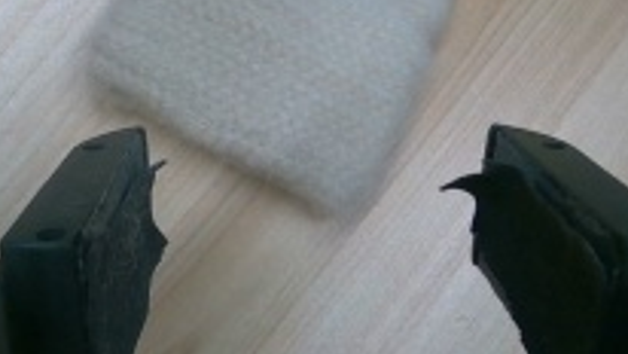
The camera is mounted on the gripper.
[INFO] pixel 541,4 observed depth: 20 centimetres
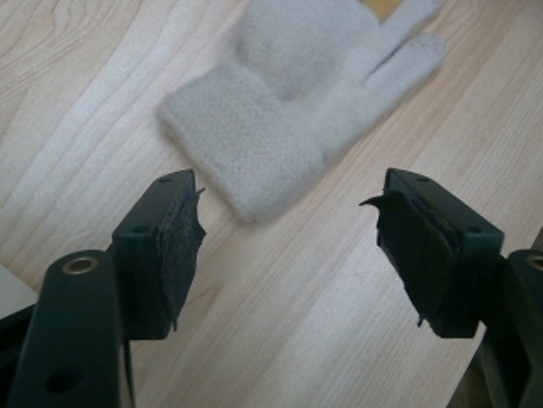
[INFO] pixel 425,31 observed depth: 23 centimetres
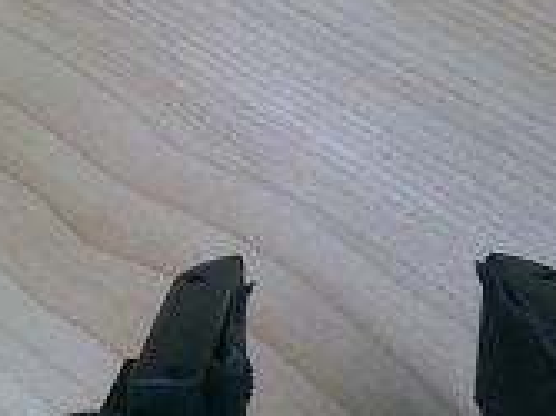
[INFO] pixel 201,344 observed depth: 8 centimetres
